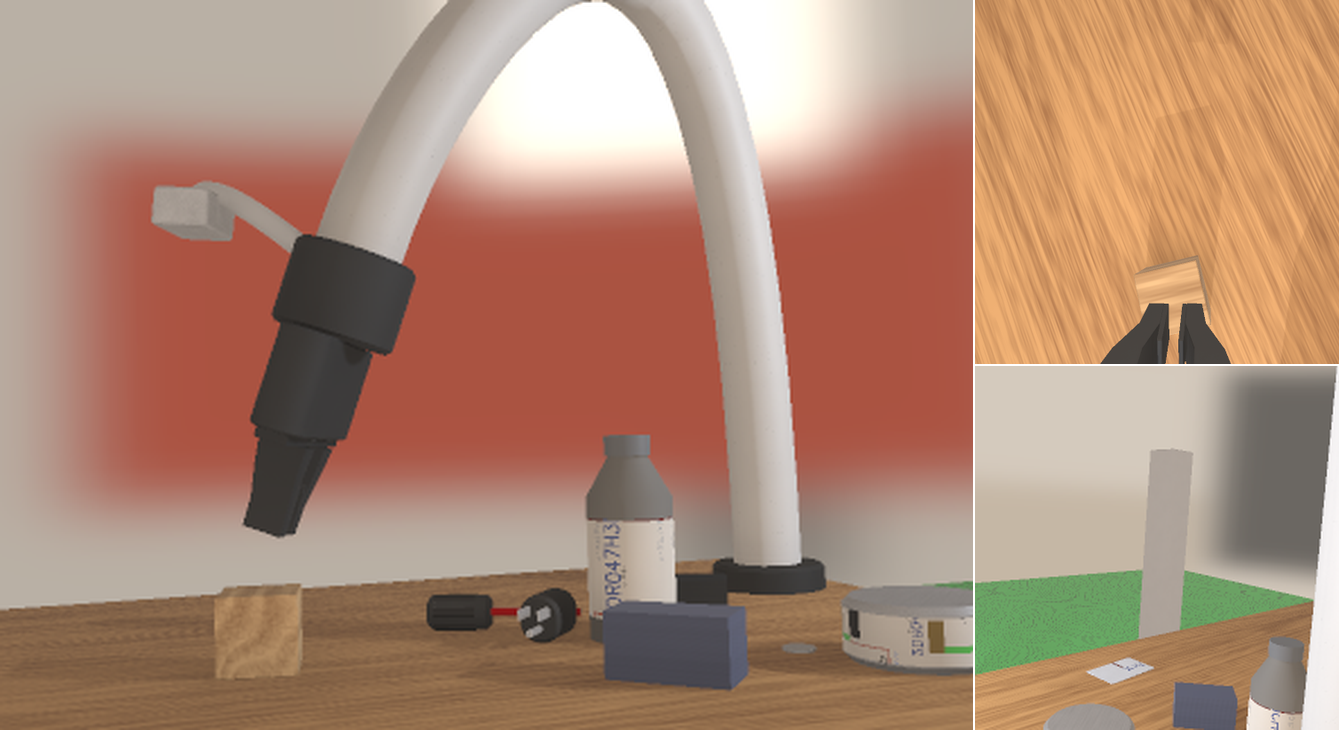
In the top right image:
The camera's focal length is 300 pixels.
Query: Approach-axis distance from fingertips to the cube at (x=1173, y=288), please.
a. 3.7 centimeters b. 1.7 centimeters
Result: a.
